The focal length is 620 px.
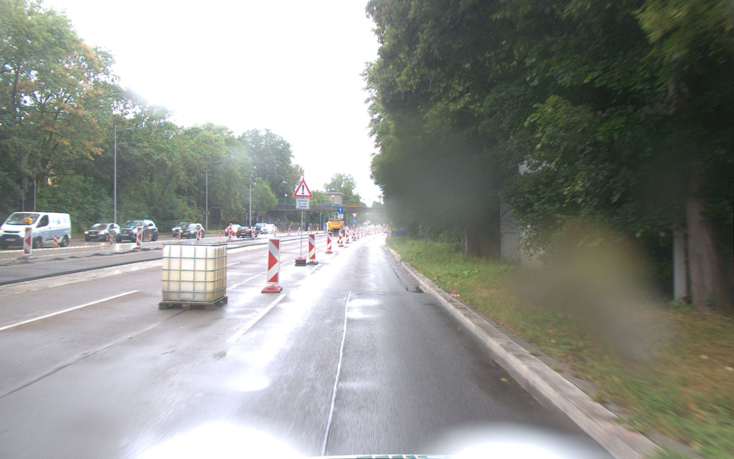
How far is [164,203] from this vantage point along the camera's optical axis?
73.0m

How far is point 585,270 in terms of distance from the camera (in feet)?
36.9

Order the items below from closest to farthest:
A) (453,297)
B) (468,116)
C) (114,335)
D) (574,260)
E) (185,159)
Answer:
(114,335) < (574,260) < (453,297) < (468,116) < (185,159)

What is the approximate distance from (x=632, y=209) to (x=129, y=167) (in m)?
58.6

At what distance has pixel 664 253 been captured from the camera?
1126cm

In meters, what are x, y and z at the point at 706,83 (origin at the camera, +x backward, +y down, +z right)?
(-9.49, -2.09, 5.12)

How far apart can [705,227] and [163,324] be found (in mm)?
8612

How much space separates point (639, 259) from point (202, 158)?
69.3 meters

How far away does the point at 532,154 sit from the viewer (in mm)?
12199

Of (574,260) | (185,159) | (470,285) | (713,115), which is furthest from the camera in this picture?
(185,159)

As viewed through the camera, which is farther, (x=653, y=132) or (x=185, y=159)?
(x=185, y=159)

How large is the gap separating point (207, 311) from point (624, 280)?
7.79m

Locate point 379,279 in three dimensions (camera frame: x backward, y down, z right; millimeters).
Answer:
(-18960, 1563, 206)

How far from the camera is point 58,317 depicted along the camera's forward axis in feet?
34.2

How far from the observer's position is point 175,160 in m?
71.1

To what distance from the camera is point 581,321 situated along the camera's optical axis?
8.19 m

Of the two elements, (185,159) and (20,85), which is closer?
(20,85)

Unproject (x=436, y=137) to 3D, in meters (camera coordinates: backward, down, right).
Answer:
(-21.23, -2.88, 2.19)

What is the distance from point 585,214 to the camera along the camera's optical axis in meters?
11.1

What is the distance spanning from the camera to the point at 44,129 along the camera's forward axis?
150ft

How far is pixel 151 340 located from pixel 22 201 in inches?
1557

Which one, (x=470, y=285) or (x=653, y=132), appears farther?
(x=470, y=285)

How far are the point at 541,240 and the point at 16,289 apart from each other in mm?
12563
